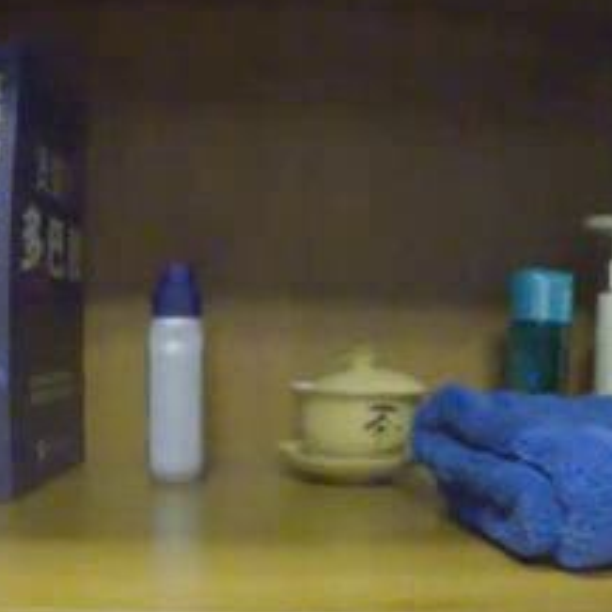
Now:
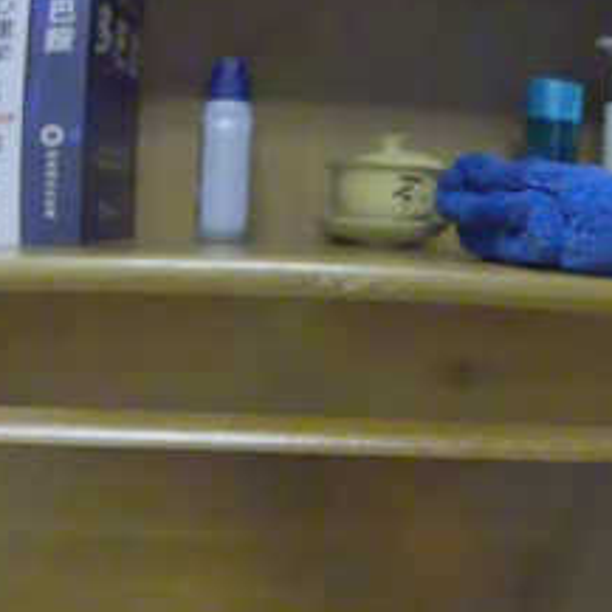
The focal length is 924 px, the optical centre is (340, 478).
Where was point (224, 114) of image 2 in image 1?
[171, 334]
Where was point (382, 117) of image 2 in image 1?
[349, 317]
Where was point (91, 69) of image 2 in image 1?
[16, 290]
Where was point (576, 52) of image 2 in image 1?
[563, 227]
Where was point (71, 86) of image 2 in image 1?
out of view
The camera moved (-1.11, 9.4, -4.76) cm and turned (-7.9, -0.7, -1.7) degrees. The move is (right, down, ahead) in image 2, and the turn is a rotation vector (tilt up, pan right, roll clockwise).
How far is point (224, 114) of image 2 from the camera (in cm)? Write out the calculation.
Match in image 1: (171, 334)
Lens distortion: too large to triangulate
Depth: about 52.9 cm
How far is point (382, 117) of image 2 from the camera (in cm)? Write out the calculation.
Match in image 1: (349, 317)
Lens distortion: too large to triangulate
Depth: about 63.5 cm
